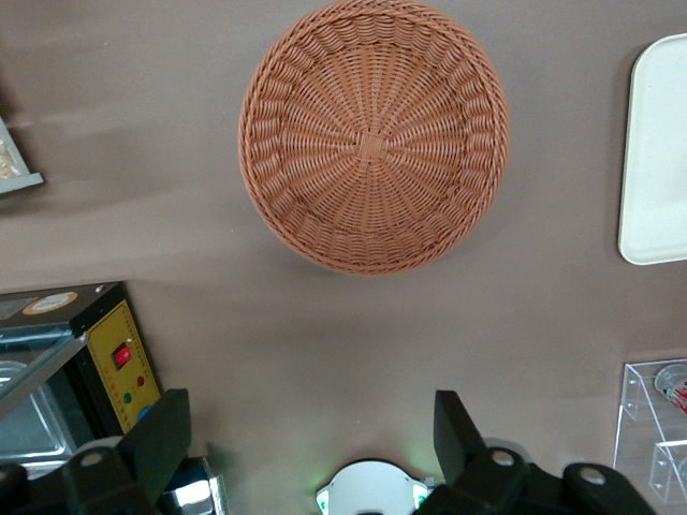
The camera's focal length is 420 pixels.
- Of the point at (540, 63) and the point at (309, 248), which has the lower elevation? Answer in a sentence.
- It's the point at (540, 63).
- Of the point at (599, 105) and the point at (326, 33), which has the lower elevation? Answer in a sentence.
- It's the point at (599, 105).
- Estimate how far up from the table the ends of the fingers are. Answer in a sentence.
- The drop is 38.9cm.
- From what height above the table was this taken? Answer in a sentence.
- It's 52.1cm up.
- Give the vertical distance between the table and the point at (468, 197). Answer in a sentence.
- It's 4.1cm up.
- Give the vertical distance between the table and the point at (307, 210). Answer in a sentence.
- Its height is 1.6cm.
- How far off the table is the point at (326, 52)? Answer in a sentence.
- Its height is 2.1cm.
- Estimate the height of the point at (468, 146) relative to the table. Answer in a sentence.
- Its height is 2.0cm.
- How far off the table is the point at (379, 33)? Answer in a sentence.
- It's 2.7cm up.
